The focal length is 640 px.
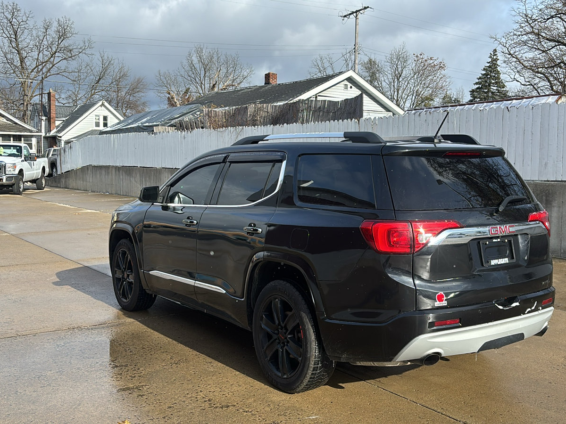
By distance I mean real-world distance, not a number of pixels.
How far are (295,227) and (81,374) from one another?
6.41ft

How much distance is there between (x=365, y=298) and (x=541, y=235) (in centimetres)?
143

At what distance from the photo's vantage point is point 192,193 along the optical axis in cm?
564

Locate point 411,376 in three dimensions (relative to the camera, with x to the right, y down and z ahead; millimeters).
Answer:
(943, 1210, 4675)

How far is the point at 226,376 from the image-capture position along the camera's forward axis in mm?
4690

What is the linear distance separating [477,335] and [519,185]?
1.22 metres

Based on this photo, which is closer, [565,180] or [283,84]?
[565,180]

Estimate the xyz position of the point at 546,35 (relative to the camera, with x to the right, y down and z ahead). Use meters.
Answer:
(11.42, -7.65, 27.25)

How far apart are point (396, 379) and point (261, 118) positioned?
13.2 meters

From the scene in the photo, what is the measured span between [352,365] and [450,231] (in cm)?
166

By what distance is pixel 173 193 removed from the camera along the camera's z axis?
5.90 m

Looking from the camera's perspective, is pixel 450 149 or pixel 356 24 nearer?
pixel 450 149

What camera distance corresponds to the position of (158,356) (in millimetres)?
5133

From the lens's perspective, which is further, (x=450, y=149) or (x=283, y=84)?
(x=283, y=84)

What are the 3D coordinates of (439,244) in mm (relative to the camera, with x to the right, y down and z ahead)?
(932, 195, 3768)

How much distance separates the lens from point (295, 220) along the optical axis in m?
4.28

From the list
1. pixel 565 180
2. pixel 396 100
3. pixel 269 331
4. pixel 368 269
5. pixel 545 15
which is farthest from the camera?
pixel 396 100

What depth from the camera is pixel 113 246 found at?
6829mm

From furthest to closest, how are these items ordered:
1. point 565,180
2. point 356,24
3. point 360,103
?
point 356,24 → point 360,103 → point 565,180

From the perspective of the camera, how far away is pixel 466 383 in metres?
4.49

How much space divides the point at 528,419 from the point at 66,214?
49.1 ft

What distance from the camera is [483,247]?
3.94 meters

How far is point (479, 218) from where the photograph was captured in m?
3.95
